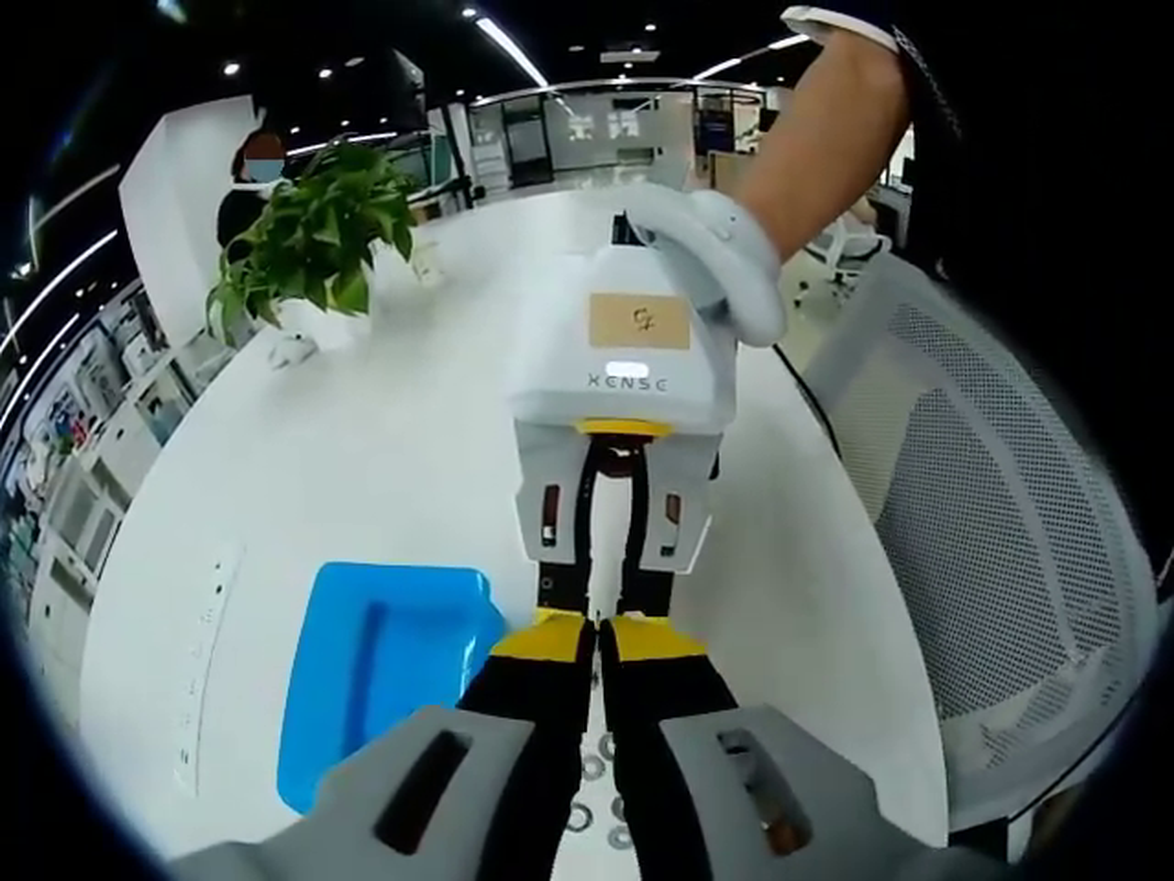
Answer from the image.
**Question:** the move from the blue container @ (397,637) to the potted plant @ (312,239) in camera left/right, up/down, forward/back?
**Answer:** 251 mm to the left, 403 mm up, 156 mm forward.

**Question:** quick one: in the image, would the blue container @ (397,637) go down or up to get to the tan sticker?
**Answer:** Up.

**Question:** To be at the tan sticker, must the blue container @ (397,637) go farther from the camera or closer to it?
**Answer:** Closer.

**Question:** Could you check if the tan sticker is to the left or right of the potted plant in this image?
**Answer:** Right.

